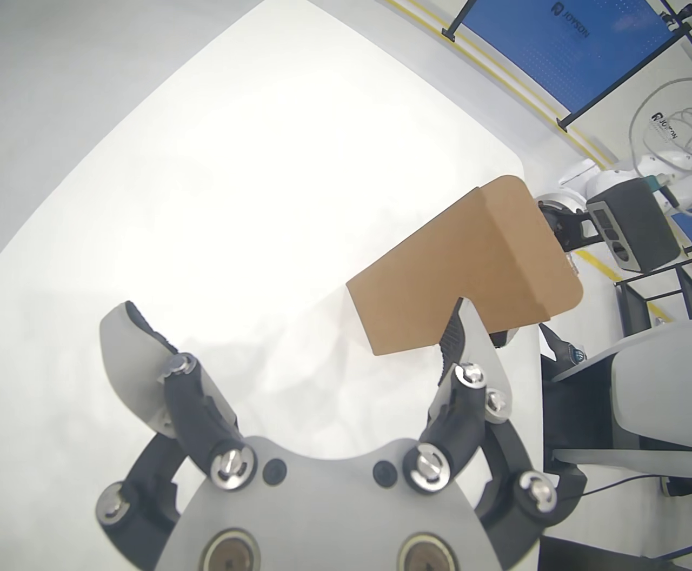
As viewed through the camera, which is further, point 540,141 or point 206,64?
point 540,141

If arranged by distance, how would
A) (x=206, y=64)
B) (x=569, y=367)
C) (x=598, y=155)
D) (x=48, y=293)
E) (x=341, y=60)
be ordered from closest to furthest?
(x=48, y=293) < (x=206, y=64) < (x=341, y=60) < (x=569, y=367) < (x=598, y=155)

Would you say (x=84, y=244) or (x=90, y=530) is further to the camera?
(x=84, y=244)

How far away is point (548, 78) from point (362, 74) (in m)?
2.988

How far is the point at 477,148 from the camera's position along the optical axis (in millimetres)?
487

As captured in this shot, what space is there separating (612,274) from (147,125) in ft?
9.482

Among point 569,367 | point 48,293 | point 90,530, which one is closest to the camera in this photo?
point 90,530

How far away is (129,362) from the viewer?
0.080m

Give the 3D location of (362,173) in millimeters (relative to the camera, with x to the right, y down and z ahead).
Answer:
(42, -155, 340)

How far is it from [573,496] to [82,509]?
1018 mm

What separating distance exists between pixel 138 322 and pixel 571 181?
1.416 ft

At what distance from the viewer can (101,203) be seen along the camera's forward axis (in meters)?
0.205

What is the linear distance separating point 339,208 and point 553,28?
3.051 metres

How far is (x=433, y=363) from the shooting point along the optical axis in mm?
292

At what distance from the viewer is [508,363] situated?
0.342 m

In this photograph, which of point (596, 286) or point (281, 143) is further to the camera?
point (596, 286)

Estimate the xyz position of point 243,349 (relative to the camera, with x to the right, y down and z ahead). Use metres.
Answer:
(-0.074, 0.050, 0.217)

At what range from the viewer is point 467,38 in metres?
2.103

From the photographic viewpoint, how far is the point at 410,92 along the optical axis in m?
0.455

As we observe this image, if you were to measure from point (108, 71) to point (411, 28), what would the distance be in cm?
221.2

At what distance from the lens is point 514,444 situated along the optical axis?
7.6cm

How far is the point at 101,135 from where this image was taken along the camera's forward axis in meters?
0.824

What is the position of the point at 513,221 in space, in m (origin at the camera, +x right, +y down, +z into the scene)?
(0.103, -0.039, 0.142)
